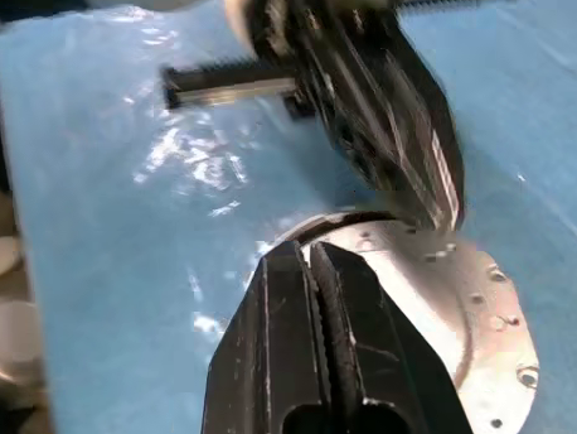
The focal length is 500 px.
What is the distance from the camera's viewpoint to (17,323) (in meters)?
0.40

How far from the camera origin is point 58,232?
0.31m

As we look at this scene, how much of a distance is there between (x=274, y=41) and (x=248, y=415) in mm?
141

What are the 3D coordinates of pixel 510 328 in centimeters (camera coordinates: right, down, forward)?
(8.6, 4.3, 19.9)

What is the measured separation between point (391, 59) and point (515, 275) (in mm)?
117

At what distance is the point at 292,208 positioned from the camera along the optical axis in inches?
10.64

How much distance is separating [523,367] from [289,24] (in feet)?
0.50

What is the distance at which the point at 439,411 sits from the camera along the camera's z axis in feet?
0.20

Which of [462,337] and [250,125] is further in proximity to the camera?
[250,125]

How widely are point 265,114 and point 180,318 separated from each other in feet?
0.46

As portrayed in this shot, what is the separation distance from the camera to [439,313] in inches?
7.94

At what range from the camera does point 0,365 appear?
14.72 inches

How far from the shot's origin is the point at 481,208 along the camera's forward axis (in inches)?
9.47

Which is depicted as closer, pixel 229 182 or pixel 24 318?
pixel 229 182

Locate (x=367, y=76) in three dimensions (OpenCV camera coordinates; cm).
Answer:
(2.3, -4.2, 15.0)

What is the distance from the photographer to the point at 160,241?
0.28 meters

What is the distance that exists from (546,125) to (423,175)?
0.15m

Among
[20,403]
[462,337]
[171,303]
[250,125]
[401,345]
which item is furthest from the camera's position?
[20,403]

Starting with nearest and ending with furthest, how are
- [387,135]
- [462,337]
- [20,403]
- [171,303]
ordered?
[387,135]
[462,337]
[171,303]
[20,403]

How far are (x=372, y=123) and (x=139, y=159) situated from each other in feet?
0.71

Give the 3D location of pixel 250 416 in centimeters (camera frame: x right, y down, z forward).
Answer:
(-0.5, 2.4, 6.0)

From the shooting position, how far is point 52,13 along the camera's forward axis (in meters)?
0.21

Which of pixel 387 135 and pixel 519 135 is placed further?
pixel 519 135
